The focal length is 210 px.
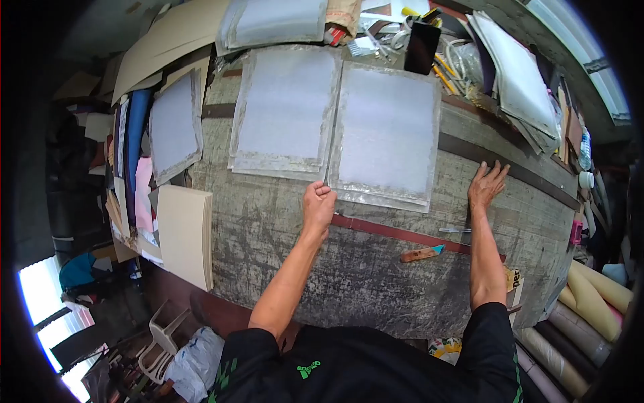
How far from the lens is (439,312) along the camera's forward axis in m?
0.515

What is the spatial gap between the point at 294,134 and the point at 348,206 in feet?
0.733

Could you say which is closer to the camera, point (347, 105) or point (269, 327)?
point (269, 327)

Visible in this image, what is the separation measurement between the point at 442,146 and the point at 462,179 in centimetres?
10.3

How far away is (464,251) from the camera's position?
485mm

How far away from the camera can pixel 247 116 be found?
0.479 meters

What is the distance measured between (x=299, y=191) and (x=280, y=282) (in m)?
0.231

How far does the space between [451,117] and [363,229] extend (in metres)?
0.386

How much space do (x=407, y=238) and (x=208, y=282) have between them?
1.990 ft

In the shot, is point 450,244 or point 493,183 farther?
point 450,244

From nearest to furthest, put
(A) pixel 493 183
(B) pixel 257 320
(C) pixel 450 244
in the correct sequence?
1. (B) pixel 257 320
2. (A) pixel 493 183
3. (C) pixel 450 244

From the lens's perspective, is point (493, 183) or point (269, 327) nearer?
point (269, 327)

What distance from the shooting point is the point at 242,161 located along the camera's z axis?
500mm

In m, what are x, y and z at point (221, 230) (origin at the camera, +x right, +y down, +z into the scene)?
(-0.313, 0.053, 0.538)

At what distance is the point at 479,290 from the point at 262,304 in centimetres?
41.9

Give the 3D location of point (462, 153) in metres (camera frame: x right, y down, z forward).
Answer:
(0.353, -0.154, 0.447)

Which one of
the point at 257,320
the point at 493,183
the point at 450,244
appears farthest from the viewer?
the point at 450,244

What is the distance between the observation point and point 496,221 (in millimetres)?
461

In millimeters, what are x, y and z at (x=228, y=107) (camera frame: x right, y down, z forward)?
(-290, -301, 485)

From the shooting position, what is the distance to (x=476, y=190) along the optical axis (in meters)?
0.428

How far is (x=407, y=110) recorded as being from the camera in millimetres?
440

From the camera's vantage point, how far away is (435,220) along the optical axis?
48.2 cm

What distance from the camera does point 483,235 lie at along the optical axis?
1.177 ft
